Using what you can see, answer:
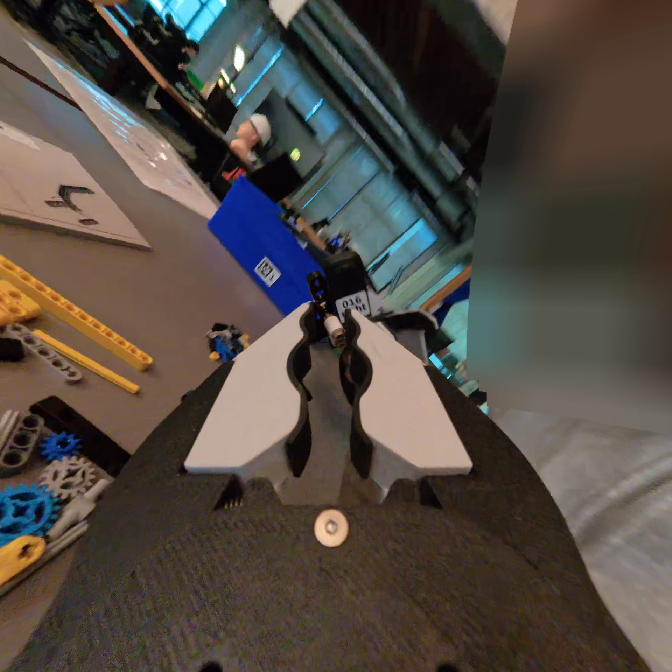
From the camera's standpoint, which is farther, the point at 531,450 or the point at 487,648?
the point at 531,450

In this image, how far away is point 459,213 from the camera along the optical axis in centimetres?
498.3

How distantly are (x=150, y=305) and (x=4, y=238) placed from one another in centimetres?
8.6

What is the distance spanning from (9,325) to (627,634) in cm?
37.1

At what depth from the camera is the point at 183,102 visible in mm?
1766

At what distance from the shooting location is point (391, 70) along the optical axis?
164.87 inches

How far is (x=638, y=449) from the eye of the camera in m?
0.217

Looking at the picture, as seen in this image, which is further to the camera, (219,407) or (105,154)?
(105,154)

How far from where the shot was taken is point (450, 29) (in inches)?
118.83

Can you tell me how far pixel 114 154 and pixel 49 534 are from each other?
1.545 ft

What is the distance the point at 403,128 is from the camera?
186.57 inches

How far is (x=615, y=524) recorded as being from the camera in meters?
0.199

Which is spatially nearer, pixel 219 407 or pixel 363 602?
pixel 363 602

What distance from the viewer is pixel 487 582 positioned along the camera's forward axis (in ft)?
0.144

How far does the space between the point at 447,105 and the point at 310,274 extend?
5101 millimetres

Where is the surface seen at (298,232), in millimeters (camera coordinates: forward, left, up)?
(512, 68, 188)

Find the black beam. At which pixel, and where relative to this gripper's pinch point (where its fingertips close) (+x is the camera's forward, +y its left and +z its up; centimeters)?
(317, 291), offset (-1.6, 0.9, 0.7)

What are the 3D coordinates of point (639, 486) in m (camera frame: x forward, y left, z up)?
(0.201, -0.217, -0.107)
